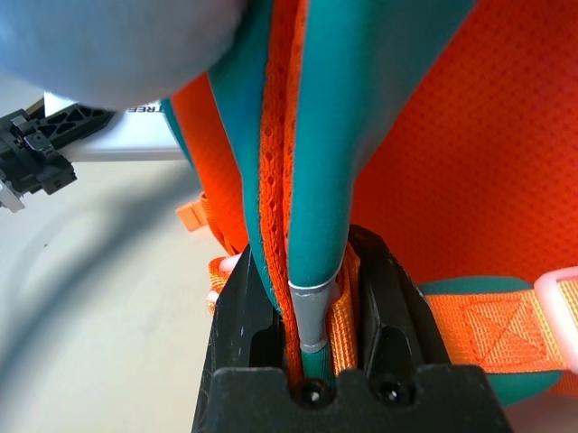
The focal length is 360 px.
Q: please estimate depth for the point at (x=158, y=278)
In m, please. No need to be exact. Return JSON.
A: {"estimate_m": 0.35}
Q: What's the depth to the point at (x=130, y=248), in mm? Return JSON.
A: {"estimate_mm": 404}
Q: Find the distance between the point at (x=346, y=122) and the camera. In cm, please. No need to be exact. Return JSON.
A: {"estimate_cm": 6}
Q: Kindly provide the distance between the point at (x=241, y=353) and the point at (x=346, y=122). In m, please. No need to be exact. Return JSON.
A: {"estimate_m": 0.05}
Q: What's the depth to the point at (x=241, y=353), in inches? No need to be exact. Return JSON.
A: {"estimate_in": 3}
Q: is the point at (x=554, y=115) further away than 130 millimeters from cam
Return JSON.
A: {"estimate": false}
